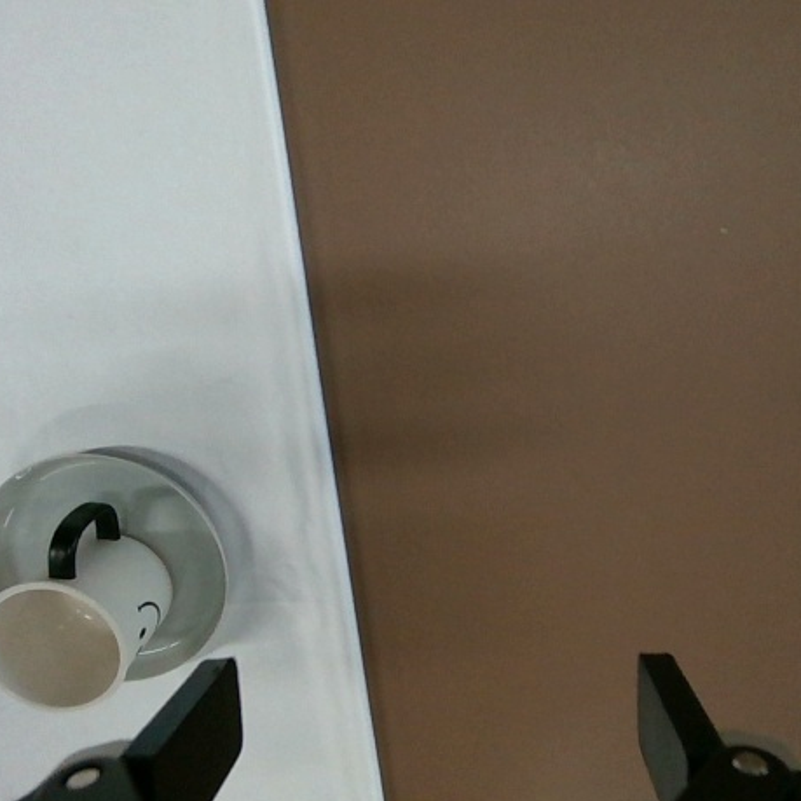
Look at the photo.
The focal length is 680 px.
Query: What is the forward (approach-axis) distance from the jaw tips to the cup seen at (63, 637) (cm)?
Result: About 28.7 cm.
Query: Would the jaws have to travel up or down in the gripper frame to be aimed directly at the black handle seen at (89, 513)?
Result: It's down.
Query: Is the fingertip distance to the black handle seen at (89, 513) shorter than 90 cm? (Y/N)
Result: Y.
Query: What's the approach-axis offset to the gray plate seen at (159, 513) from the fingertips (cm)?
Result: The gray plate seen at (159, 513): 32.9 cm.
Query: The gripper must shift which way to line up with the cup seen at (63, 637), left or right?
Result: Left for the cup seen at (63, 637).
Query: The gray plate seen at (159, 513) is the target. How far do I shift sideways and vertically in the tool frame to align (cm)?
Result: You'd move 22.5 cm left and 4.6 cm down.
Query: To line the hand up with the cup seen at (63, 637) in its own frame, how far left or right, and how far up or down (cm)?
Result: Move the gripper 27.6 cm left and 12.3 cm down.
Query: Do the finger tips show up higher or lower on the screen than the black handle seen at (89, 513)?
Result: In the camera image, the finger tips appear lower than the black handle seen at (89, 513).
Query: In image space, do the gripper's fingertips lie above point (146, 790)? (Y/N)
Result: Y.
